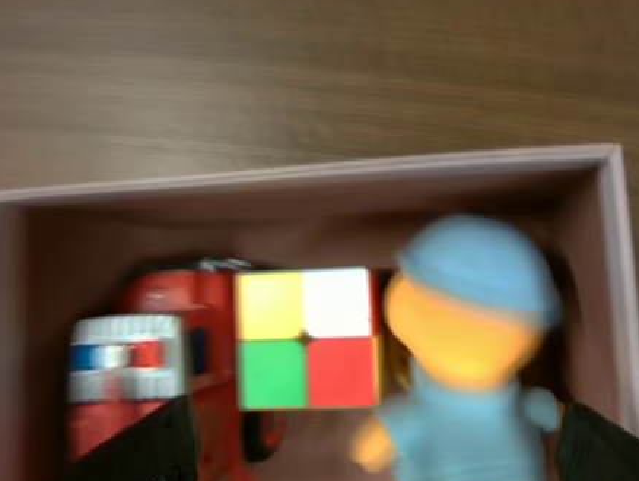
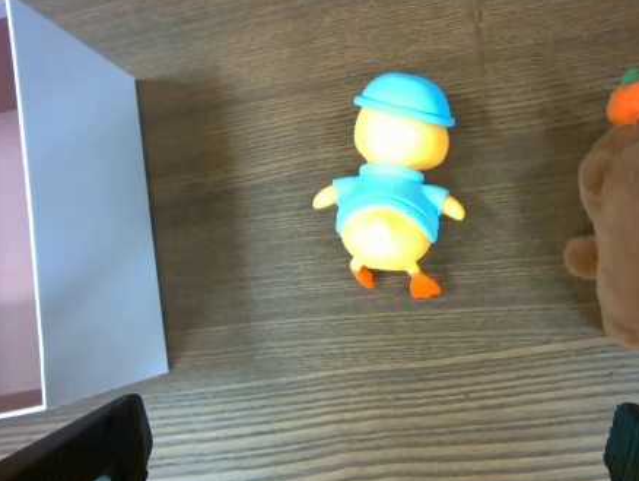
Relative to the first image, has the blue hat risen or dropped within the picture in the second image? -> risen
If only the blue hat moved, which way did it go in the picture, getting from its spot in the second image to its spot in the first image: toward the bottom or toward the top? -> toward the bottom
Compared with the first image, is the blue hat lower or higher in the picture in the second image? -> higher
